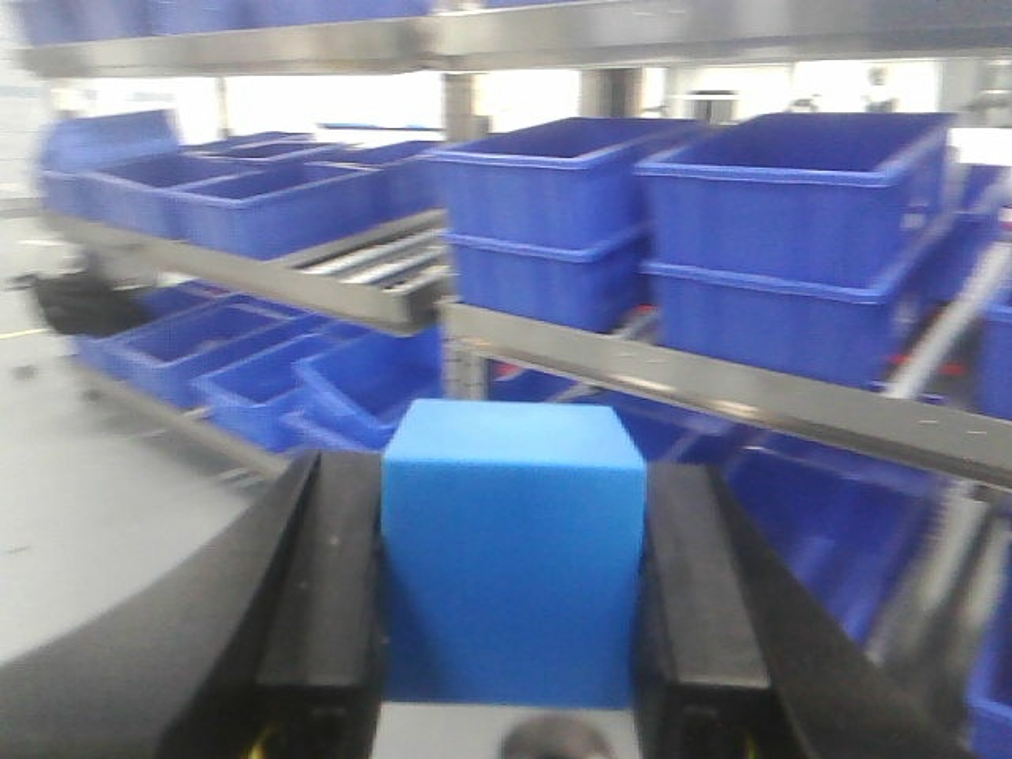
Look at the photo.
Please work out how wide the blue block at (x=514, y=554) is.
[A] 3.2 centimeters
[B] 2.0 centimeters
A
Estimate how far from the lens the blue block at (x=514, y=554) is.
[A] 9.8 centimeters
[B] 17.4 centimeters
A
